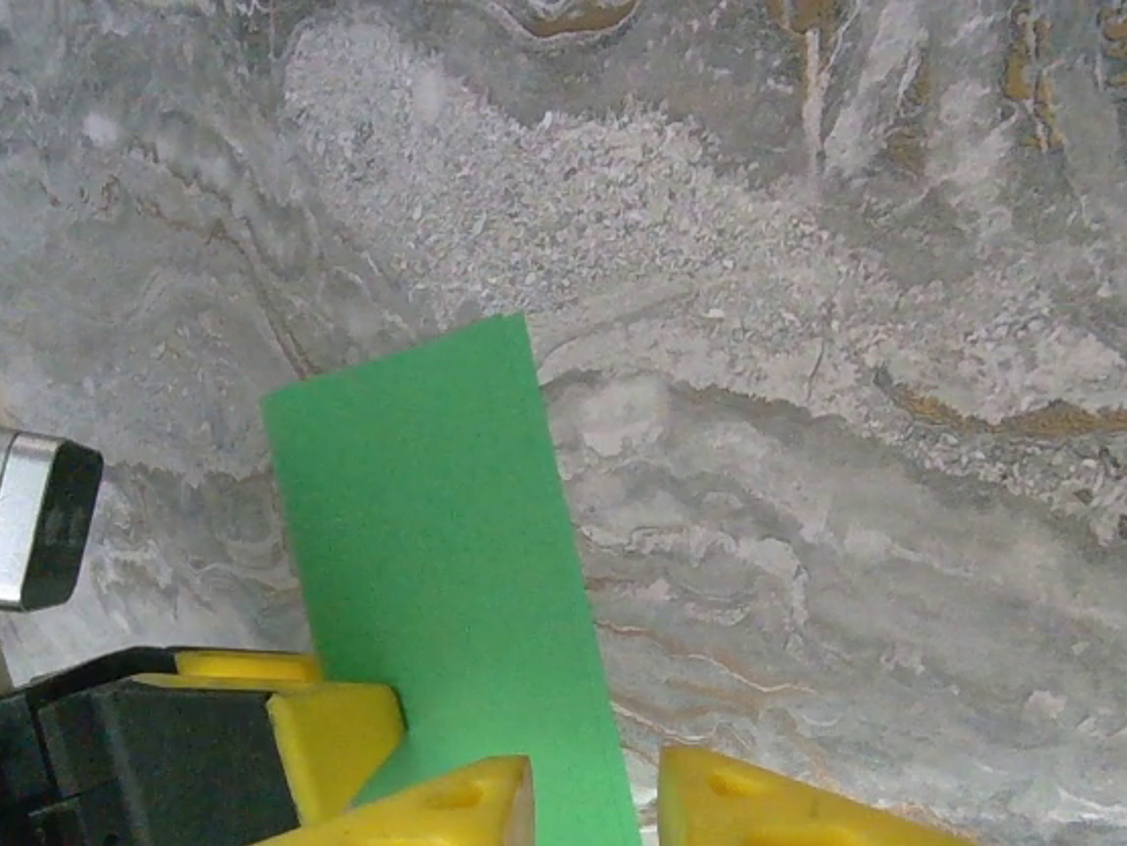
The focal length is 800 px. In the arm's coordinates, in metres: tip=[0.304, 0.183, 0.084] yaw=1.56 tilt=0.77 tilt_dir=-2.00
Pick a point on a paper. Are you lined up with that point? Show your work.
Paper: at (446, 529)
Where the gripper would land if lowered straight down: (846, 634)
Offset right in the picture ~ -0.106 m
Offset up in the picture ~ 0.008 m
Picture right, in the arm's axes = (cos(yaw), sin(yaw)) = (cos(1.56), sin(1.56)) = (0.011, 1.000)
Picture up, in the arm's axes = (-sin(yaw), cos(yaw)) = (-1.000, 0.011)
Move = offset right * picture right + offset up * picture up = -0.106 * (0.011, 1.000) + 0.008 * (-1.000, 0.011) = (-0.009, -0.106) m
Goal = tip + move = (0.304, 0.183) + (-0.009, -0.106) = (0.295, 0.077) m
Length of the move = sqrt((-0.009)**2 + (-0.106)**2) = 0.106 m
Lined up (within 0.02 m)? 0.106 >= 0.02, so no
